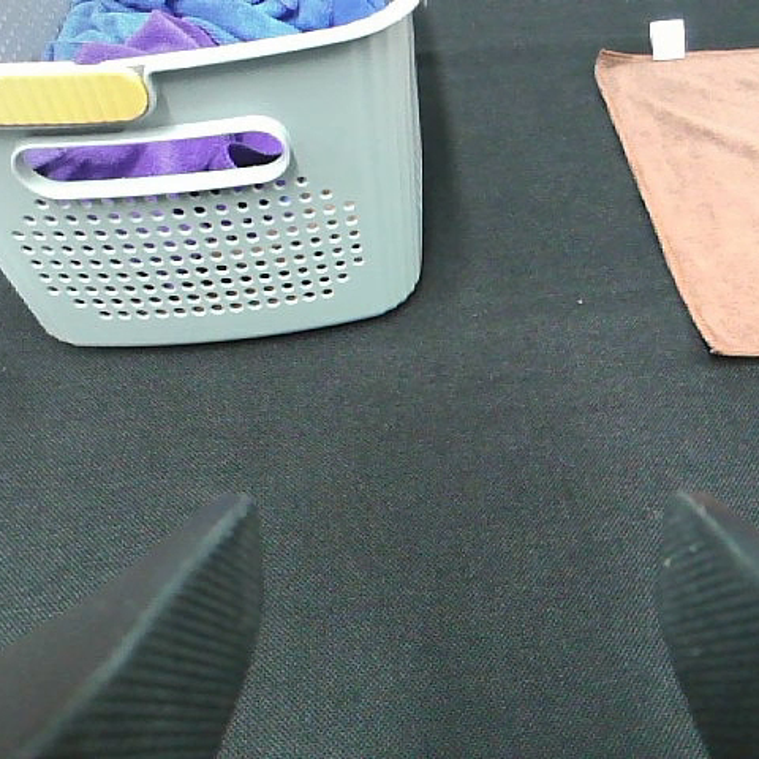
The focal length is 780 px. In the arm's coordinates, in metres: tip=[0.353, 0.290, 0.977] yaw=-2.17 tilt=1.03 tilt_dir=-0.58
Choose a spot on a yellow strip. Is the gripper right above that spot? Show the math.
Yellow strip: at (49, 97)
Going straight down, the gripper lands: below the image
Gap right in the image ~ -0.168 m
Gap up in the image ~ 0.229 m
Image right, in the arm's axes = (cos(yaw), sin(yaw)) = (cos(-2.17), sin(-2.17)) = (-0.564, -0.826)
Image up, in the arm's axes = (-sin(yaw), cos(yaw)) = (0.826, -0.564)
Move = gap right * image right + gap up * image up = -0.168 * (-0.564, -0.826) + 0.229 * (0.826, -0.564) = (0.284, 0.010) m
Target = tip + move = (0.353, 0.290) + (0.284, 0.010) = (0.637, 0.300) m
Distance to move = sqrt(0.284**2 + 0.010**2) = 0.284 m
Lined up (within 0.02 m)? 0.284 >= 0.02, so no
